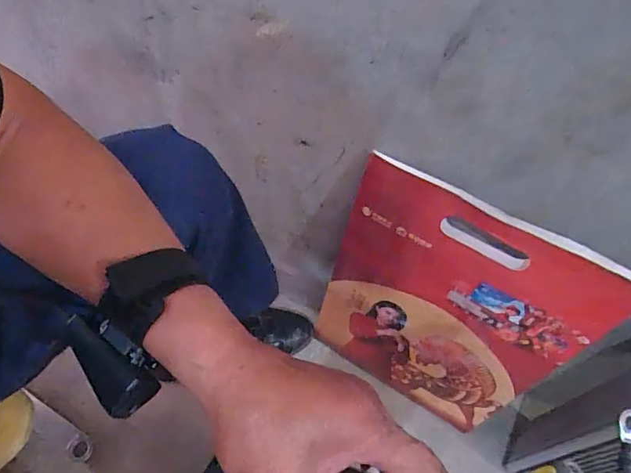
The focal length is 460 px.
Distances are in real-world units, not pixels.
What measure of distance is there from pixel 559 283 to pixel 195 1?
42.5cm

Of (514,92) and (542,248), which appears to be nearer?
(514,92)

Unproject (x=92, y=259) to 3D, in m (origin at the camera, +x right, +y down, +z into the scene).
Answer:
(-0.131, 0.014, 0.261)

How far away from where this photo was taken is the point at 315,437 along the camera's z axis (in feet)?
0.74

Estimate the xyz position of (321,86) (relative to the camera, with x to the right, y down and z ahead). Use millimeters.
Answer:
(5, -141, 433)

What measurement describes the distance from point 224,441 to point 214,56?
361 mm

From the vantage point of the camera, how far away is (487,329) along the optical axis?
21.38 inches

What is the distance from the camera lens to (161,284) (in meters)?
0.26

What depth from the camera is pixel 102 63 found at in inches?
19.78

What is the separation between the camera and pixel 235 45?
431 millimetres

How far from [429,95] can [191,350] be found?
29.6 centimetres

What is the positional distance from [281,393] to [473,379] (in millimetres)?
456

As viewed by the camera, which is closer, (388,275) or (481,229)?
(481,229)

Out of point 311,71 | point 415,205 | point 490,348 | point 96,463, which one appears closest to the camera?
point 311,71

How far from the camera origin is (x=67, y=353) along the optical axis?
70.1cm

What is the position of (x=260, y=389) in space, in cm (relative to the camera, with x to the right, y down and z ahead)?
(-2.9, 8.0, 23.8)

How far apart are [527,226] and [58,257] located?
388mm

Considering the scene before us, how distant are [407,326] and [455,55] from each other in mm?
358

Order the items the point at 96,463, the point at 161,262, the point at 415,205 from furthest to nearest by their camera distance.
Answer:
the point at 96,463
the point at 415,205
the point at 161,262

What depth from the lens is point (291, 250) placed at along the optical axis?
0.68 meters

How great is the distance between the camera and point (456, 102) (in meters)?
0.41

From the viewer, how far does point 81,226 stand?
261 millimetres

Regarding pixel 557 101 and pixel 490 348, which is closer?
pixel 557 101
